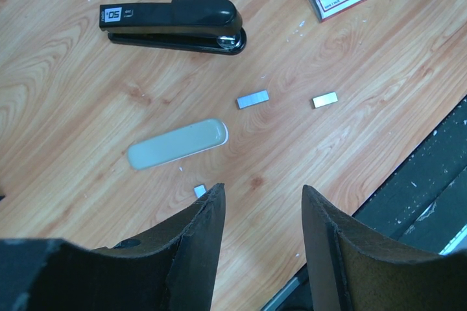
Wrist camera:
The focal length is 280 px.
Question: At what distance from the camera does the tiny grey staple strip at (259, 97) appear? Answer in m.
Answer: 0.328

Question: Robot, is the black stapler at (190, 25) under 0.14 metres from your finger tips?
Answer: No

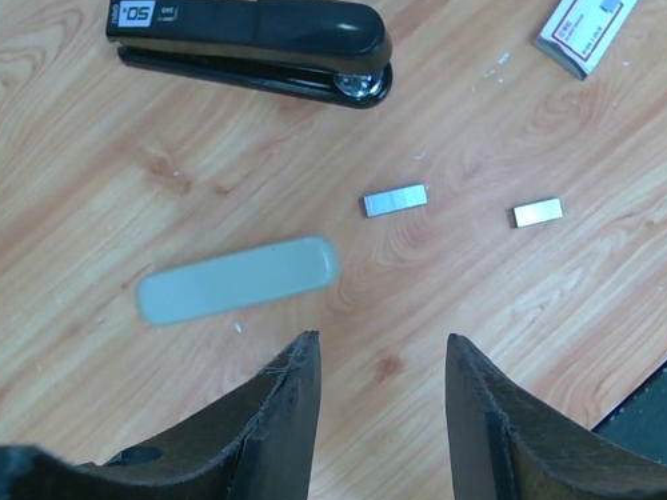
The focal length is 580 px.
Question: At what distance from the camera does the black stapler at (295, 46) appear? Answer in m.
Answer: 0.275

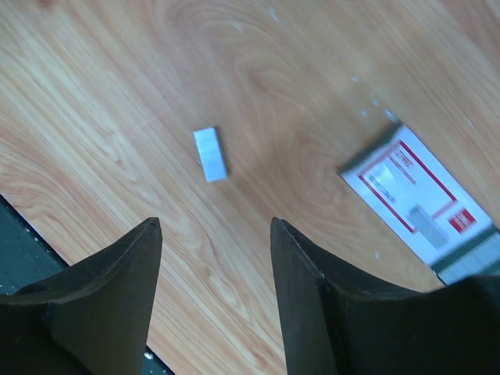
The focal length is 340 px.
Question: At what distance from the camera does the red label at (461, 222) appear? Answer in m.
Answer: 0.168

